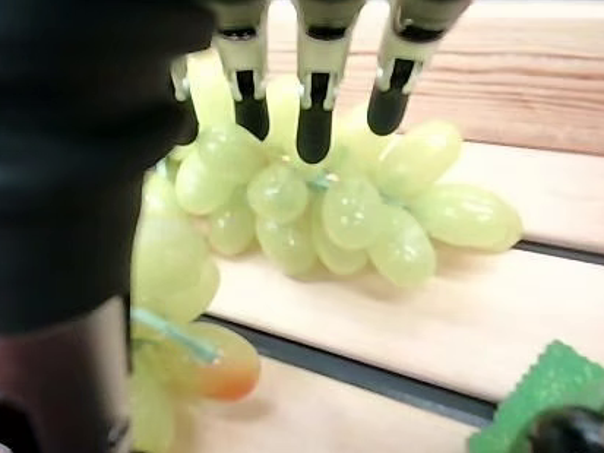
Q: distance camera the spot at column 329, row 76
Options: 16 cm | 5 cm | 28 cm | 9 cm
A: 16 cm
Q: From the camera, how far is the spot at column 85, row 409?
Options: 8 cm | 5 cm
A: 8 cm
Q: What's the z-distance of the spot at column 364, row 294 from the camera?
Options: 32 cm | 22 cm
A: 22 cm
Q: Estimate the distance between the camera and the spot at column 252, row 76.
Options: 16 cm | 10 cm
A: 16 cm
